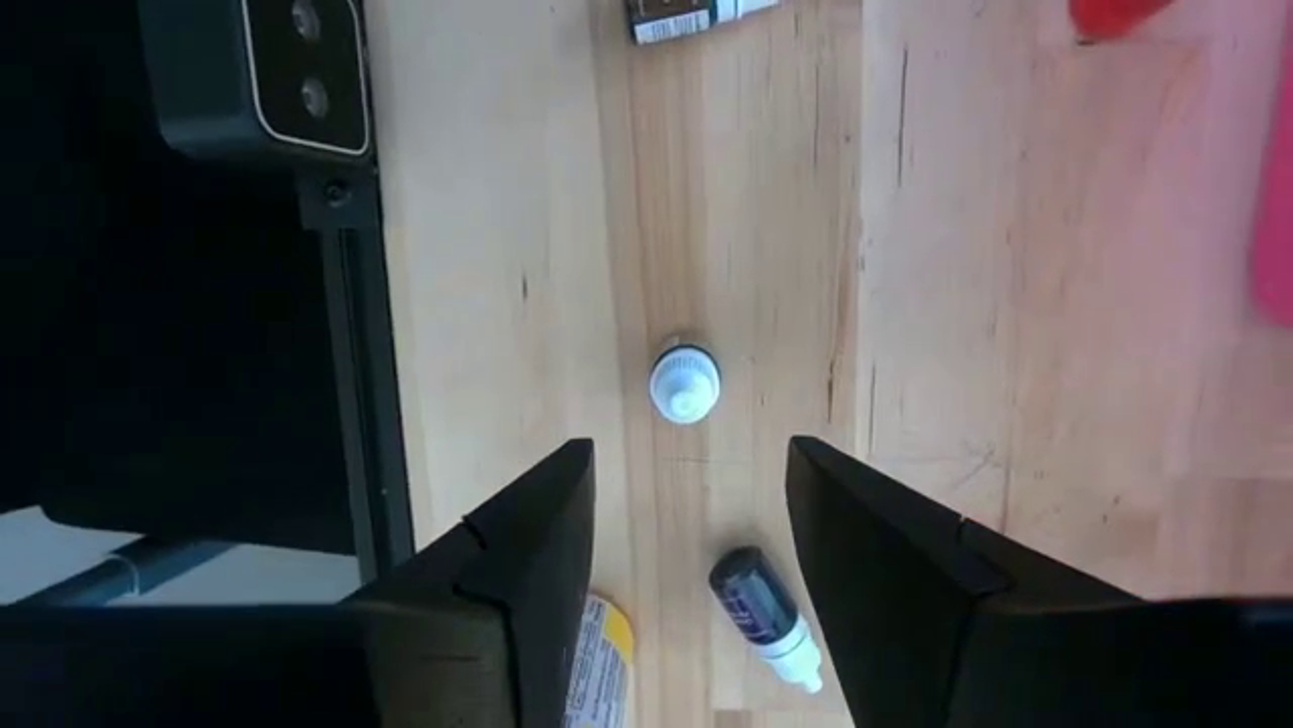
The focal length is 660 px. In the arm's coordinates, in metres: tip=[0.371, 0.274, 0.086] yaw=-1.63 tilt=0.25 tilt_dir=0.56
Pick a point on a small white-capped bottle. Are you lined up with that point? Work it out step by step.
Small white-capped bottle: at (681, 385)
Going straight down, the gripper lands at: (720, 399)
Offset right in the picture ≈ -0.009 m
Offset up in the picture ≈ 0.003 m
Picture right, in the arm's axes = (cos(yaw), sin(yaw)) = (cos(-1.63), sin(-1.63)) = (-0.059, -0.998)
Picture up, in the arm's axes = (-sin(yaw), cos(yaw)) = (0.998, -0.059)
Move = offset right × picture right + offset up × picture up = -0.009 × (-0.059, -0.998) + 0.003 × (0.998, -0.059) = (0.004, 0.009) m
Goal = tip + move = (0.371, 0.274) + (0.004, 0.009) = (0.375, 0.283) m
Length of the move = √(0.004² + 0.009²) = 0.010 m
Lined up (within 0.02 m)? 0.010 < 0.02, so yes
